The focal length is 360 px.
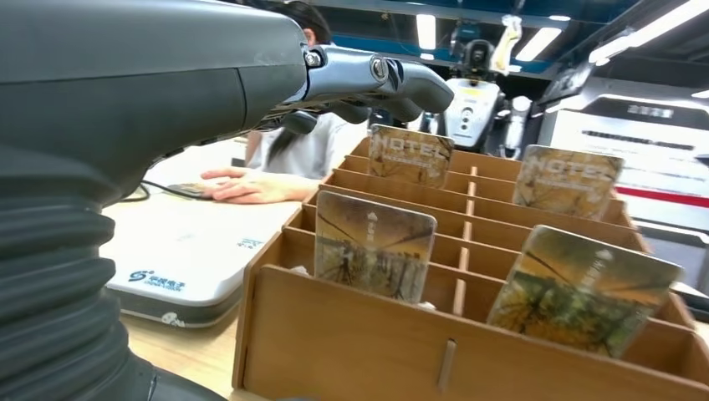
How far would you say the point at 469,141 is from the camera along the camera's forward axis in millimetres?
1997

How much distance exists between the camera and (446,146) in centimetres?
23.5

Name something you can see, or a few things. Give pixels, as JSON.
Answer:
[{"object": "room keys", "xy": [374, 244]}]
